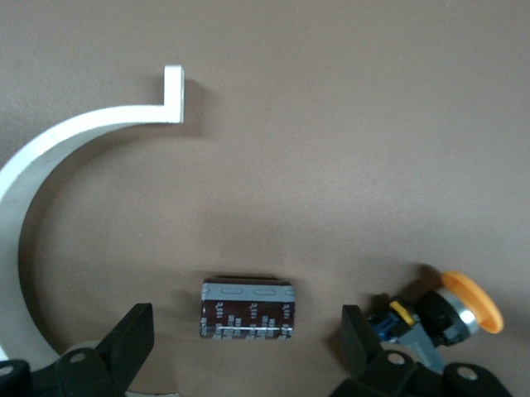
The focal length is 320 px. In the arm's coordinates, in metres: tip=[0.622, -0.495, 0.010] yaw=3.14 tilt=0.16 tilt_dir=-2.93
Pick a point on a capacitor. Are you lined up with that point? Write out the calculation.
Capacitor: at (247, 309)
Going straight down, the gripper lands at: (247, 323)
Gap right in the image ≈ -0.001 m
Gap up in the image ≈ 0.013 m
Image right, in the arm's axes = (cos(yaw), sin(yaw)) = (cos(3.14), sin(3.14)) = (-1.000, 0.002)
Image up, in the arm's axes = (-sin(yaw), cos(yaw)) = (-0.002, -1.000)
Move = gap right × image right + gap up × image up = -0.001 × (-1.000, 0.002) + 0.013 × (-0.002, -1.000) = (0.001, -0.013) m
Target = tip + move = (0.622, -0.495) + (0.001, -0.013) = (0.623, -0.508) m
Distance to move = √(0.001² + (-0.013)²) = 0.013 m
Lined up (within 0.02 m)? 0.013 < 0.02, so yes
